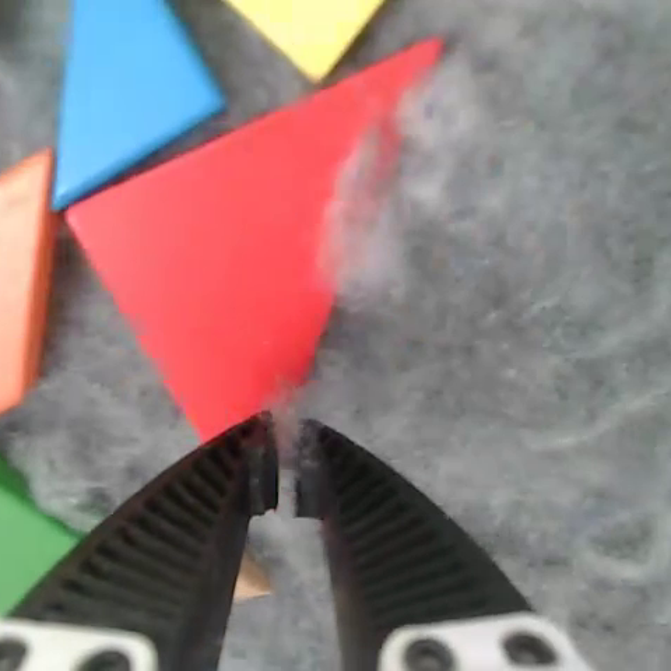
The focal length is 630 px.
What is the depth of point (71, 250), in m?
0.121
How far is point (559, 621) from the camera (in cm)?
15.5
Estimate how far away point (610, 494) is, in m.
0.144
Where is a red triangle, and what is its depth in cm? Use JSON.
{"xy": [204, 245], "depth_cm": 11.8}
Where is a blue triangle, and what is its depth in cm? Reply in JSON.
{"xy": [139, 87], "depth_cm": 10.5}
